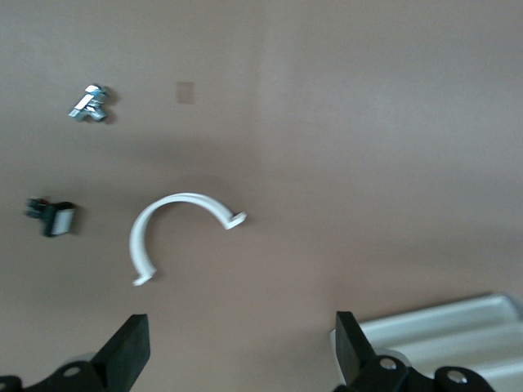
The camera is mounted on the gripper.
(1) How far is the curved white strip from the end of the gripper fingers?
Solution: 363 millimetres.
